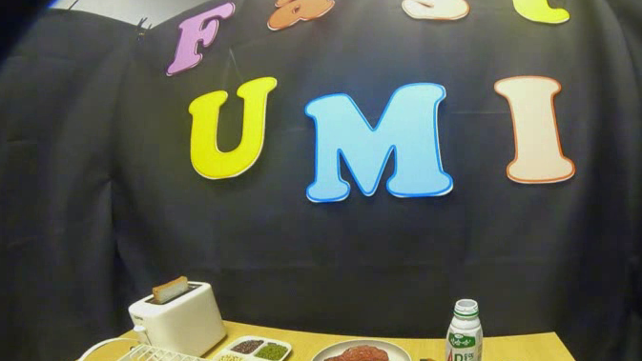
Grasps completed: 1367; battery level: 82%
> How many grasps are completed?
1367 grasps have been completed.
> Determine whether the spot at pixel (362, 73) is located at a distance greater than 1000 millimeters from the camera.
no
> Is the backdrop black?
Yes, the backdrop is black.
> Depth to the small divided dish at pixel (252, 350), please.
600 millimeters
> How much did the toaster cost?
Can't tell from the photo.
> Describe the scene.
A wooden table stands in front of a black curtain decorated with large colourful letters. On the table are a white toaster with bread in it, a divided dish holding small portions, a plate of reddish food and a white bottle with a green label.
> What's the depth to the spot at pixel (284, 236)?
774 millimeters
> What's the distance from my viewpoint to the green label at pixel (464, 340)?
363 millimeters
